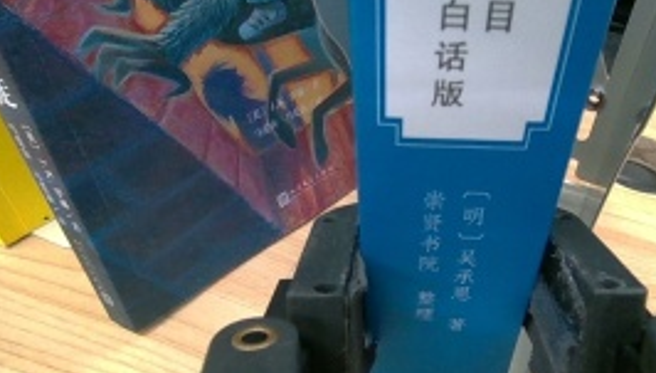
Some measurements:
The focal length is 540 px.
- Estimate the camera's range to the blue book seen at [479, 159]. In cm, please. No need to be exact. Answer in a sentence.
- It's 7 cm away.
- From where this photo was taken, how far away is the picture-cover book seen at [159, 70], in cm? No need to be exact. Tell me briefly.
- 17 cm, roughly.
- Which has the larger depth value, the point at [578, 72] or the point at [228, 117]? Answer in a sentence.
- The point at [228, 117] sits farther back.
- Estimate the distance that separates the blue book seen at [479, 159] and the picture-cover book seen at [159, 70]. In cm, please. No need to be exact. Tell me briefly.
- Looks like 13 cm.
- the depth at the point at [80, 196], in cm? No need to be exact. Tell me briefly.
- 16 cm from the camera.
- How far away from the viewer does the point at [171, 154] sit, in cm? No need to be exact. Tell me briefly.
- Depth: 18 cm.
